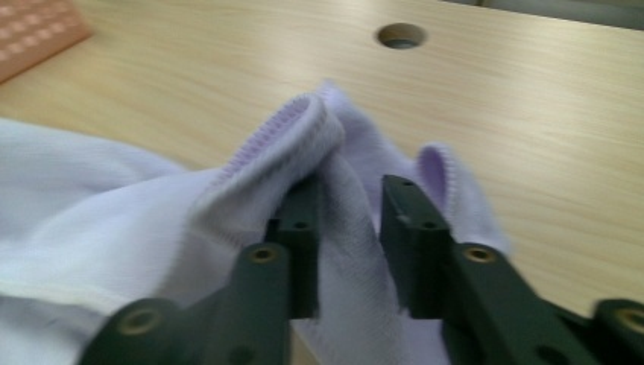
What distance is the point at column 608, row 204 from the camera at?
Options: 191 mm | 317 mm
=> 191 mm
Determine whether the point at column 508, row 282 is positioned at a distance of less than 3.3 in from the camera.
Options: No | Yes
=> Yes
